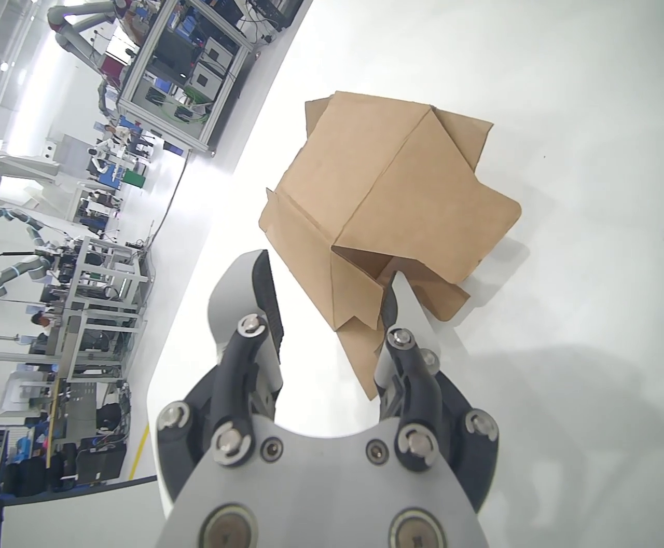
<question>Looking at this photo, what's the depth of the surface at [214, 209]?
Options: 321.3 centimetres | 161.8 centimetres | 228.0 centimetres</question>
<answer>228.0 centimetres</answer>
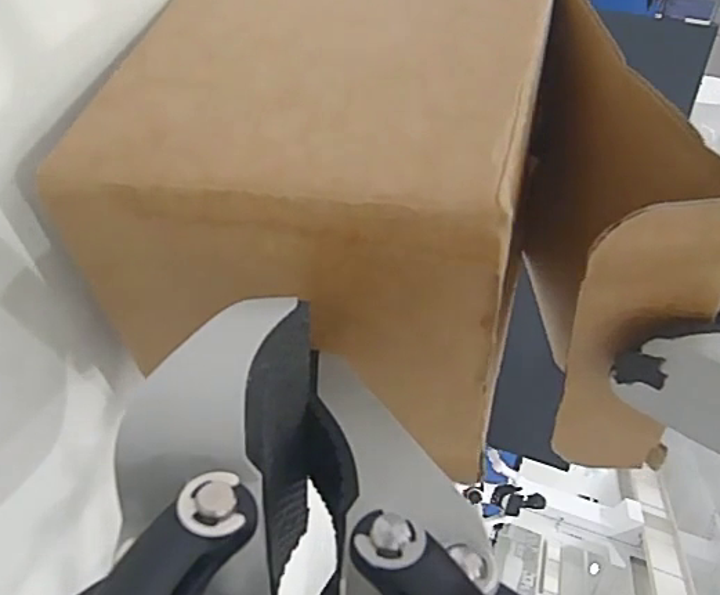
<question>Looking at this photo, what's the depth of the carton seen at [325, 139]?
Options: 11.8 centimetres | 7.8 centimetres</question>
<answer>11.8 centimetres</answer>
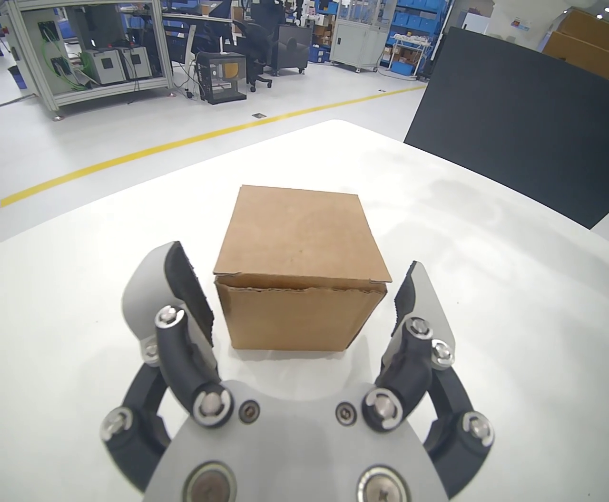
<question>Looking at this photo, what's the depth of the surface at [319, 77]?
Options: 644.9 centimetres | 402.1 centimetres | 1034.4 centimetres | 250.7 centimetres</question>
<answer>402.1 centimetres</answer>
